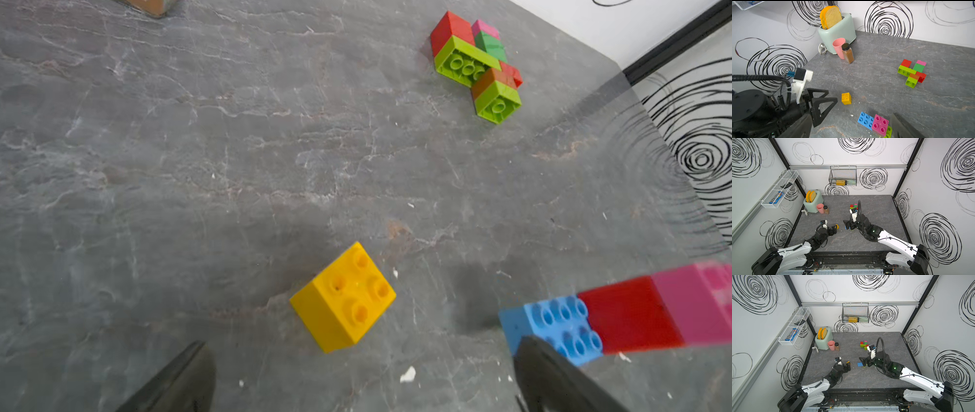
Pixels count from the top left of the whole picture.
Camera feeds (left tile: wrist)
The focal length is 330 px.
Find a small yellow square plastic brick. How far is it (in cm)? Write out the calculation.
Position in the image: (342, 296)
Edge pixels: (320, 272), (369, 330)
Span in the image = sqrt((369 - 320)**2 + (330 - 272)**2) = 76 px
True span ~ 3.2 cm
Depth = focal length * true span / span in the image = 330 * 3.2 / 76 = 13.9 cm
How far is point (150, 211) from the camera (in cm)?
16.4
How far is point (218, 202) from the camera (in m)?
0.182
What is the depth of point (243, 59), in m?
0.236
